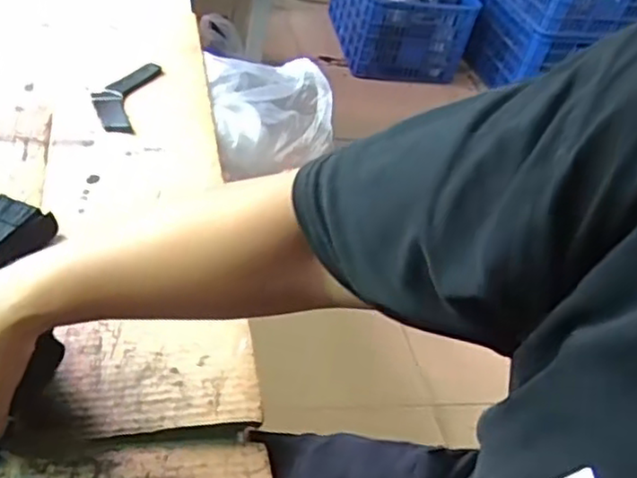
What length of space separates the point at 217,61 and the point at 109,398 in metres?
0.52

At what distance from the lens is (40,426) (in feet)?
1.61

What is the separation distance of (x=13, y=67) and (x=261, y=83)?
12.88 inches

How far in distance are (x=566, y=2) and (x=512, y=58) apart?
0.939 ft

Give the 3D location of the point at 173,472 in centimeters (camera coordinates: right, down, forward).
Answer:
(-11.2, 17.8, 50.1)

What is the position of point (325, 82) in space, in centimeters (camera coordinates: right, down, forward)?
(0.4, -22.1, 95.6)

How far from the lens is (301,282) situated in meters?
0.40

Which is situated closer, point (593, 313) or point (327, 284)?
point (593, 313)

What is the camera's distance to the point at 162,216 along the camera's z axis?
2.253ft

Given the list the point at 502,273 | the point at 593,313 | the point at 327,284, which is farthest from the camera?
the point at 327,284

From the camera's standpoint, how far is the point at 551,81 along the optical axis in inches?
11.13

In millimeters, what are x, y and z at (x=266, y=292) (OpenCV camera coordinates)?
(-34, 32, 405)

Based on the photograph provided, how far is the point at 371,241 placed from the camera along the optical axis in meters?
0.33

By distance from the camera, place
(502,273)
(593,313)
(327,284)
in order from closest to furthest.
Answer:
(593,313) < (502,273) < (327,284)

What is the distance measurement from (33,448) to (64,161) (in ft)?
1.16

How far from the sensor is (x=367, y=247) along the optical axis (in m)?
0.34

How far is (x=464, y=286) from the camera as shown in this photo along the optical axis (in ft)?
0.94

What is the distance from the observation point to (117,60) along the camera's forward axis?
86.4 cm

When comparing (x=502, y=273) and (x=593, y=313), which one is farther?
(x=502, y=273)

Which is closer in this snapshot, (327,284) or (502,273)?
(502,273)

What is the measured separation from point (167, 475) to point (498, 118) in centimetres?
35.9

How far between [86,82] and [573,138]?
0.72m

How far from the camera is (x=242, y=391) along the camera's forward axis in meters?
0.55
